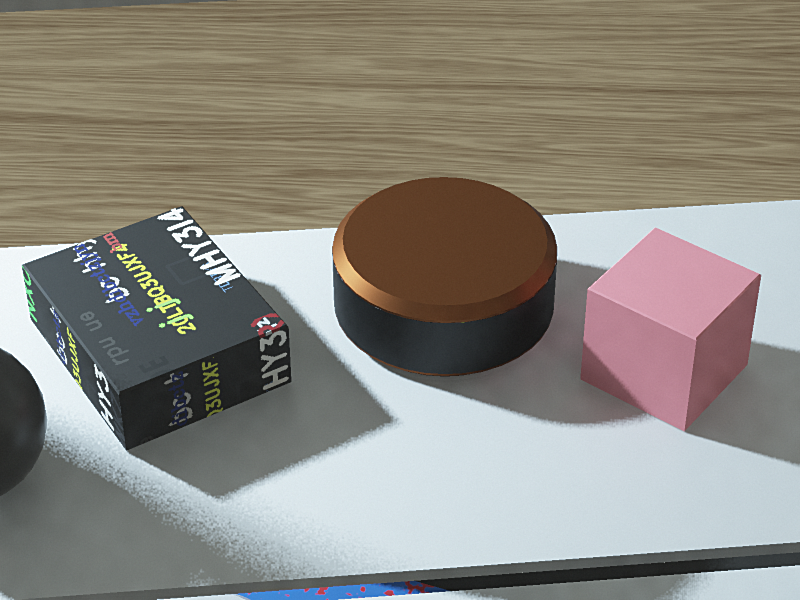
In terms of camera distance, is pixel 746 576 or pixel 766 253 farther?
pixel 746 576

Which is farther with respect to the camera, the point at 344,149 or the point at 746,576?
the point at 344,149

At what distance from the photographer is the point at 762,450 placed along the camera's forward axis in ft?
2.255

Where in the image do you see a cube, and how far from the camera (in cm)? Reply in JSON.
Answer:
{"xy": [669, 327], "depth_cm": 67.0}

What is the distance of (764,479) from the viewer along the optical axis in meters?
0.676

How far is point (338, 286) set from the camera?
0.719 meters

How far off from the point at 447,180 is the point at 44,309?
163 mm

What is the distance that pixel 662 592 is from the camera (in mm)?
937

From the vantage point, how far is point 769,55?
2.999 m

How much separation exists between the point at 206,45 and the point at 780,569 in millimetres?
2198

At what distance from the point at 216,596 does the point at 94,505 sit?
233 millimetres

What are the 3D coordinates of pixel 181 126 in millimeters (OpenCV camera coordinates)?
(-324, -258, 2856)

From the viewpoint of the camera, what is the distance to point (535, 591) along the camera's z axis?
3.076 ft

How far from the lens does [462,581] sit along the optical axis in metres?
0.952

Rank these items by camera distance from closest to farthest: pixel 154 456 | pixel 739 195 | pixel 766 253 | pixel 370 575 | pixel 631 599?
pixel 370 575
pixel 154 456
pixel 766 253
pixel 631 599
pixel 739 195

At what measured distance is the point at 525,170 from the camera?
2.772 meters

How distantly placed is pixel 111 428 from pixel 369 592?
0.930 ft

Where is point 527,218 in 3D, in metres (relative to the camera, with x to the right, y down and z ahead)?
(0.049, -0.031, 0.733)
